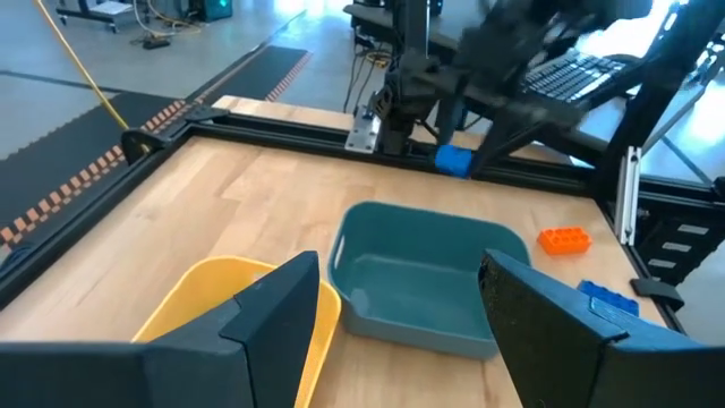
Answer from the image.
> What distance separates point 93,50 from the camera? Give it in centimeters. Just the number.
320.6
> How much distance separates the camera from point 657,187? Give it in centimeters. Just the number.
65.7
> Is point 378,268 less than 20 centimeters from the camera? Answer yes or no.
No.
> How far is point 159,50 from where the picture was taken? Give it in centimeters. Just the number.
337.5
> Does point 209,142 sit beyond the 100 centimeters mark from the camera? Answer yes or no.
No.
